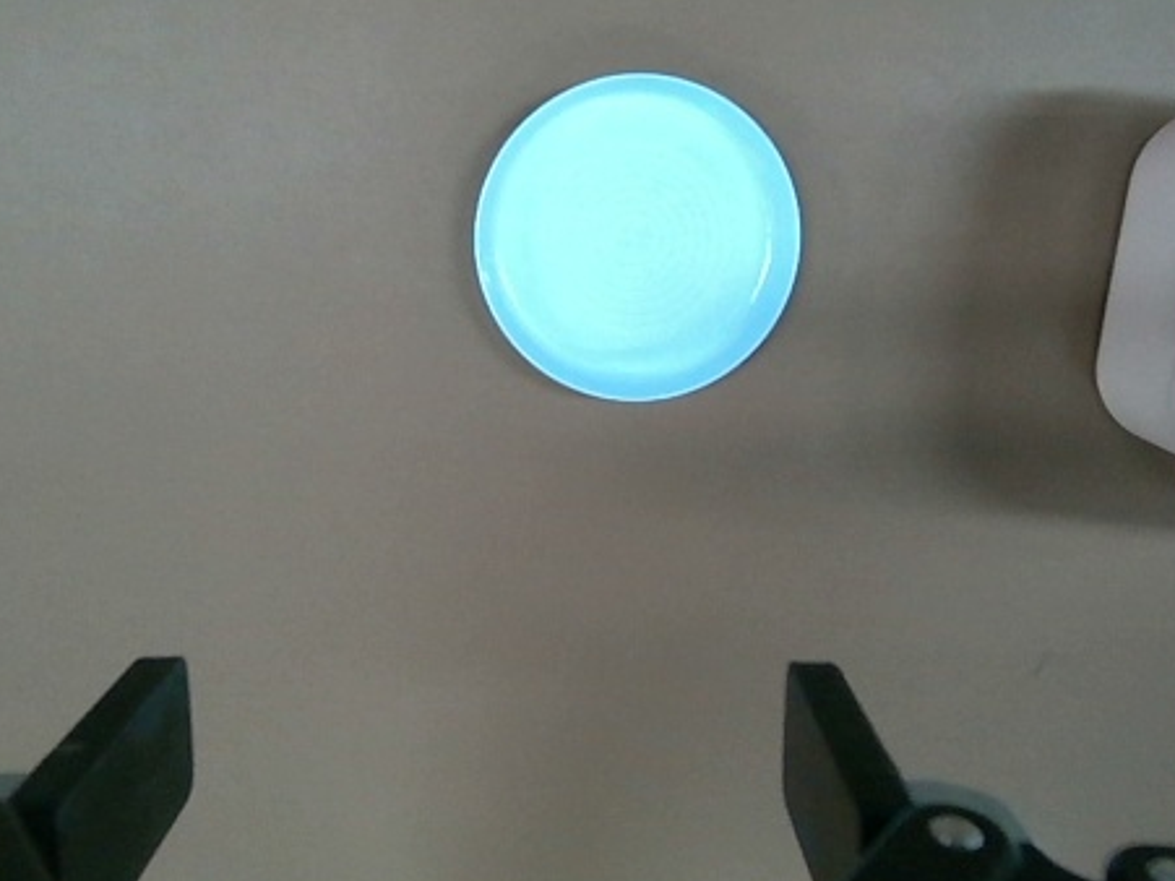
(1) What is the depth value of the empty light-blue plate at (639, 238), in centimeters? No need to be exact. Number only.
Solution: 59
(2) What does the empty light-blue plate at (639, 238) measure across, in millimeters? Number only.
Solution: 188
